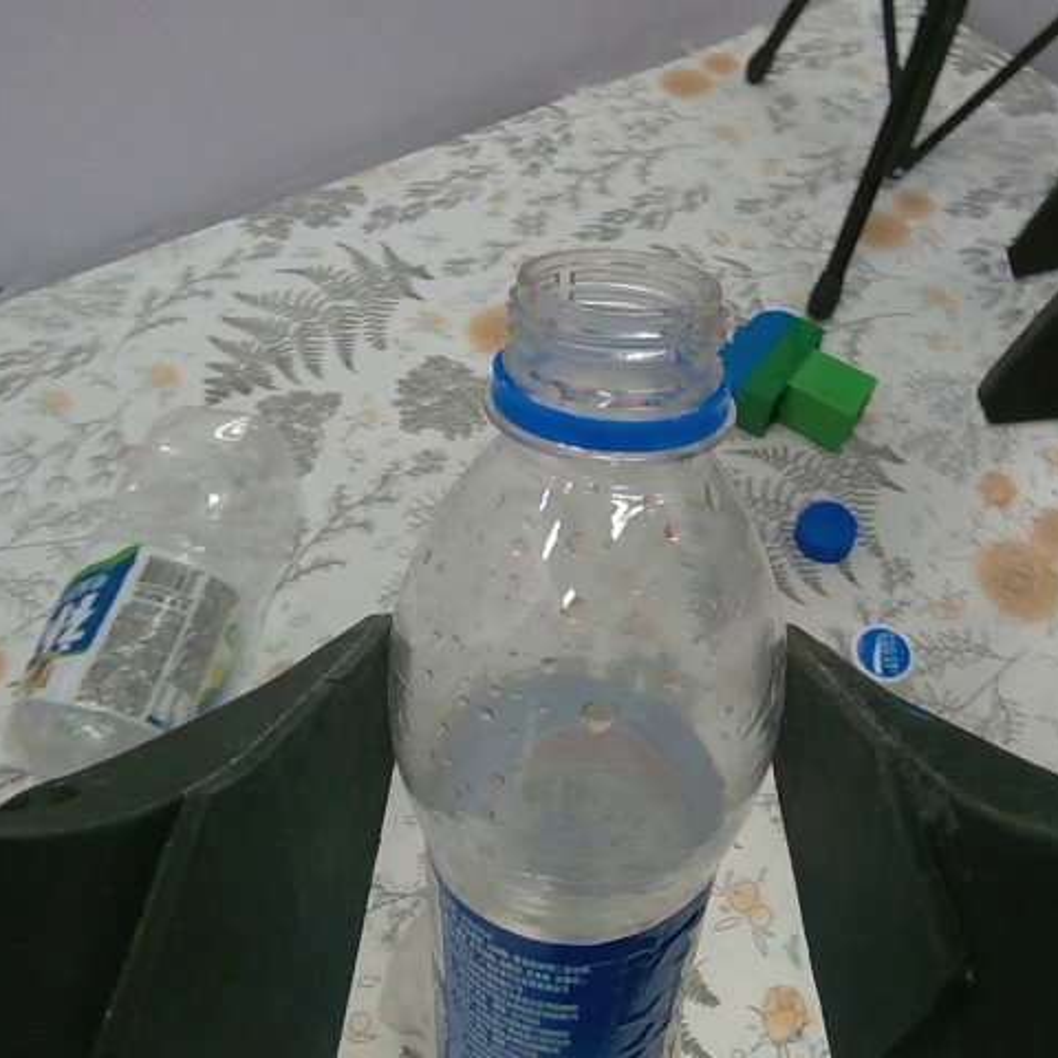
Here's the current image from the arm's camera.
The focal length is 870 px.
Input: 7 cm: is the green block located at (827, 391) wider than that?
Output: no
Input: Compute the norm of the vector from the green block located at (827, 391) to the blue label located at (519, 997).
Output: 37.2 cm
